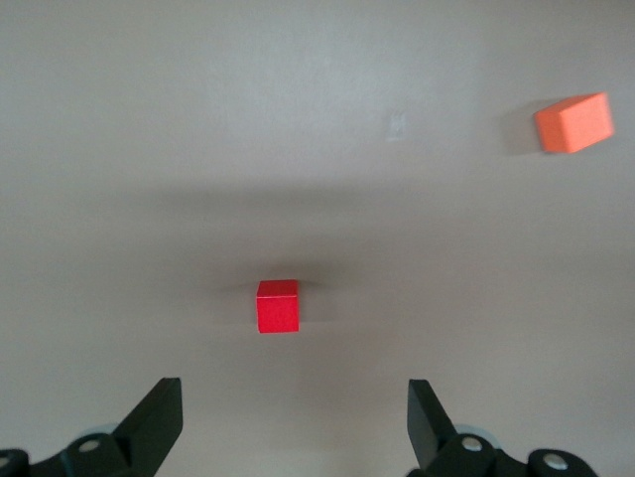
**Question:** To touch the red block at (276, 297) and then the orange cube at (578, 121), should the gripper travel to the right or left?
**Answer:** right

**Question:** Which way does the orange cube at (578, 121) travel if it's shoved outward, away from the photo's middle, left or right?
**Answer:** right

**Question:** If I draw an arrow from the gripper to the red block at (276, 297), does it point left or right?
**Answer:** left

